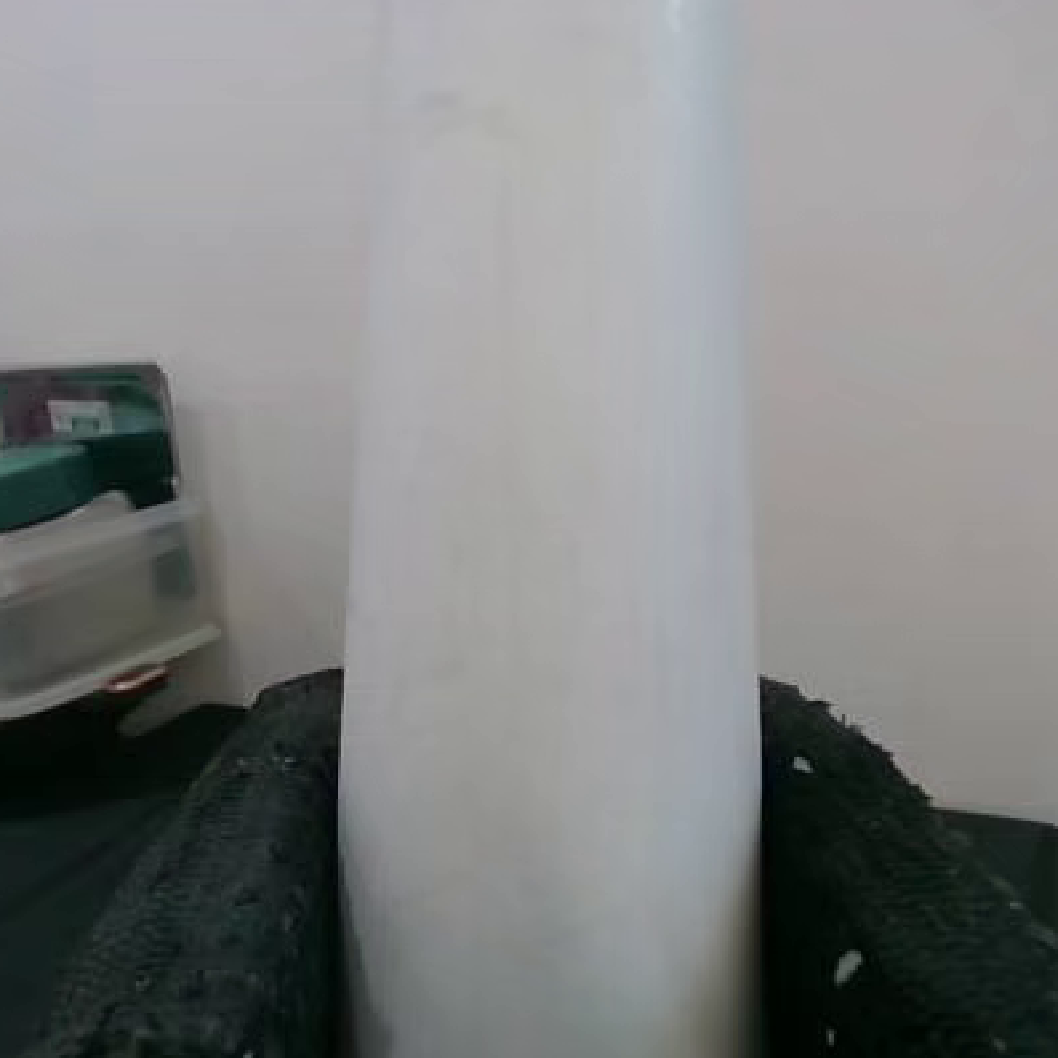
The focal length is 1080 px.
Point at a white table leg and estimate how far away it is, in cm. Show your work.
Position in the image: (552, 600)
Edges: (348, 631), (755, 627)
Apparent size = √((755 − 348)² + (631 − 627)²) = 407 px
Physical size ≈ 2.8 cm
Distance = focal length × physical size ÷ apparent size = 1080 × 2.8 ÷ 407 = 7.4 cm
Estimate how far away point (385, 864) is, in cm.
7.0
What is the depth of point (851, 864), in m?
0.07
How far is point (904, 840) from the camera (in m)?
0.07
